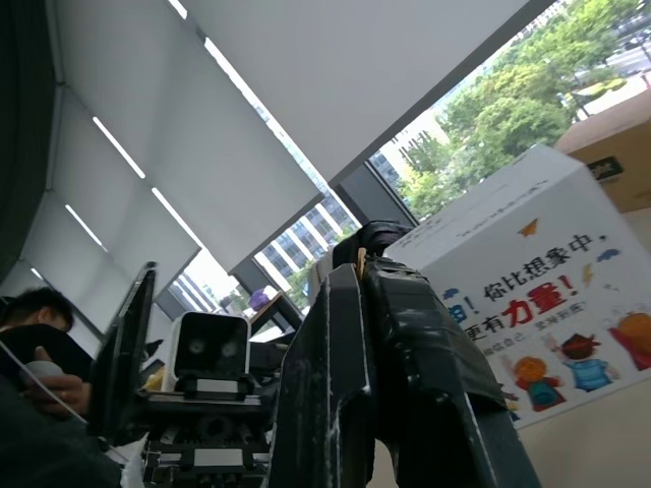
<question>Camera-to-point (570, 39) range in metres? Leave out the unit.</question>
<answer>1.008</answer>
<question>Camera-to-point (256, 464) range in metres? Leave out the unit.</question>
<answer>0.178</answer>
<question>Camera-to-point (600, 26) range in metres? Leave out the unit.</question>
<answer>0.971</answer>
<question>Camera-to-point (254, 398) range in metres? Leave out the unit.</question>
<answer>0.207</answer>
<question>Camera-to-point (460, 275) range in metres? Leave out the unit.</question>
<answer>0.261</answer>
